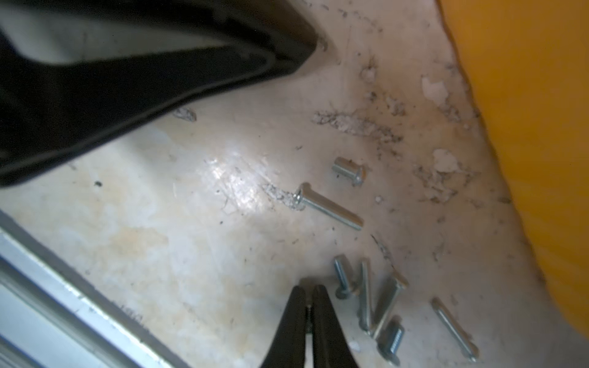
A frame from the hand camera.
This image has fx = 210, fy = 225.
forward reach from the fingertips to the screw at 305,197: 15 mm.
TCP lateral offset to the screw at 305,197: Right: 3 mm.
